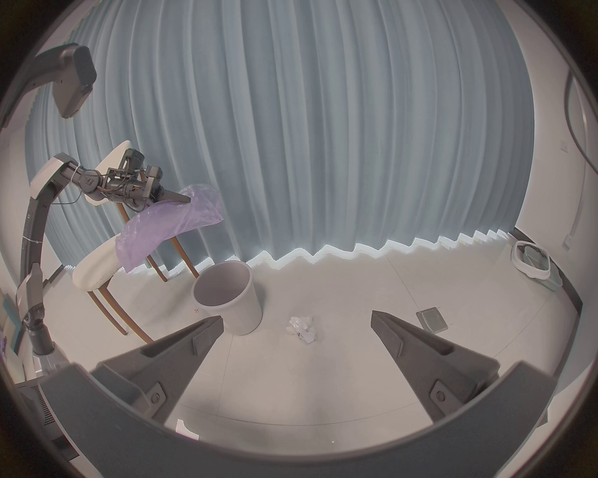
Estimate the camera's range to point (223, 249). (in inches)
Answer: 37.3 in.
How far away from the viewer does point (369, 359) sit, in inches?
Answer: 18.1 in.
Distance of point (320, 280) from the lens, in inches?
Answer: 32.0 in.
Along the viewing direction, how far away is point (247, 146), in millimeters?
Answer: 631 mm.
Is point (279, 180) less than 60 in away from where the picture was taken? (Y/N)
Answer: Y.
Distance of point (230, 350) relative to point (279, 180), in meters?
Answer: 0.762 m.
